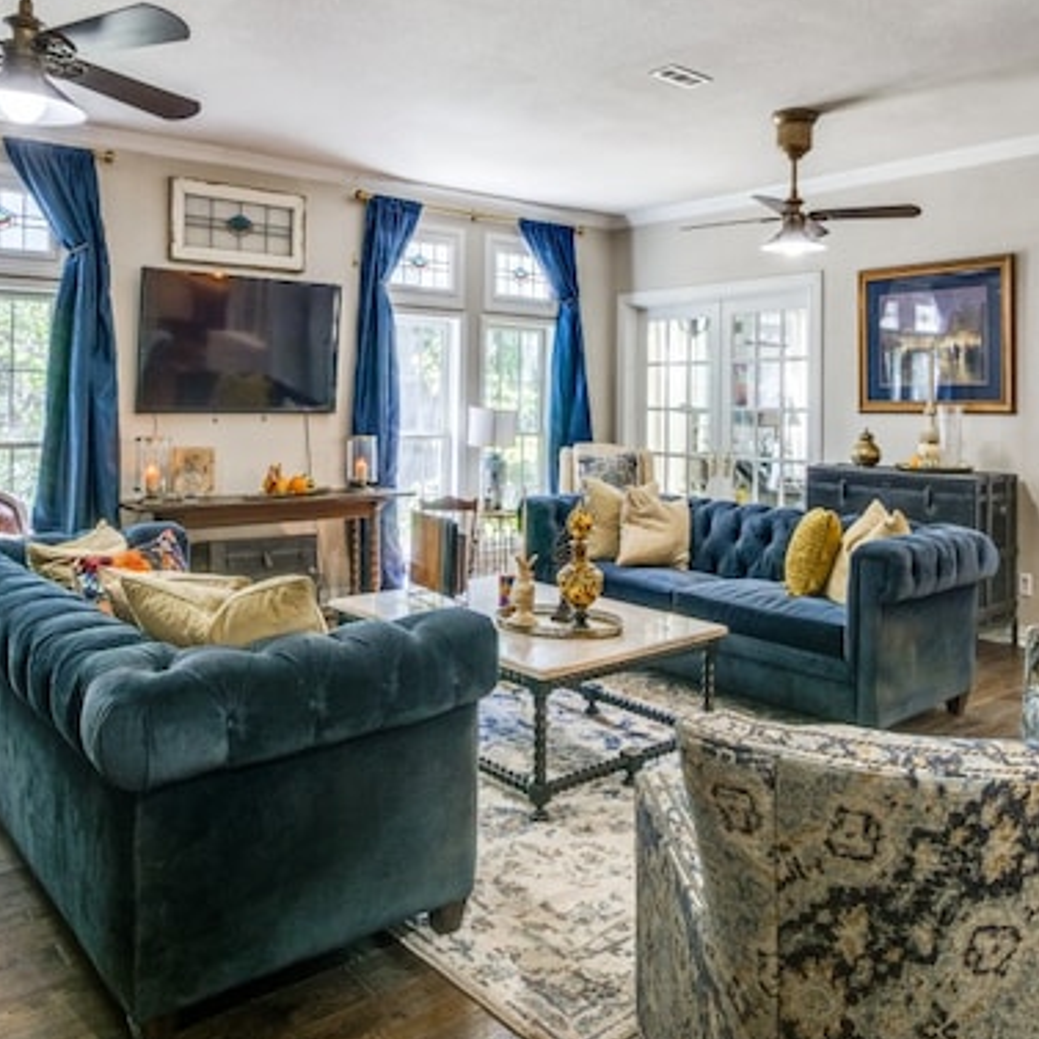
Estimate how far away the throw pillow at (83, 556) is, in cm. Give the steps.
Edge pixels: (31, 570), (128, 545)
Physical span ≈ 32.5 cm
Apparent span = √((128 - 31)² + (570 - 545)²) = 100 px
Focal length ≈ 970 px
Depth = focal length · physical span / apparent span = 970 · 32.5 / 100 = 315.2 cm
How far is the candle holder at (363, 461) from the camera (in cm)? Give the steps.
Edge pixels: (361, 434), (362, 487)
Physical span ≈ 33.5 cm
Apparent span = √((362 - 361)² + (487 - 434)²) = 53 px
Depth = focal length · physical span / apparent span = 970 · 33.5 / 53 = 613.1 cm
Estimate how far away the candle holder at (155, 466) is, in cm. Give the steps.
Edge pixels: (152, 434), (152, 497)
Physical span ≈ 35.2 cm
Apparent span = 497 - 434 = 63 px
Depth = focal length · physical span / apparent span = 970 · 35.2 / 63 = 542.0 cm
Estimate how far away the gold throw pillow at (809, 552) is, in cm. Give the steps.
Edge pixels: (826, 508), (797, 596)
Physical span ≈ 40.3 cm
Apparent span = √((826 - 797)² + (596 - 508)²) = 93 px
Depth = focal length · physical span / apparent span = 970 · 40.3 / 93 = 420.3 cm
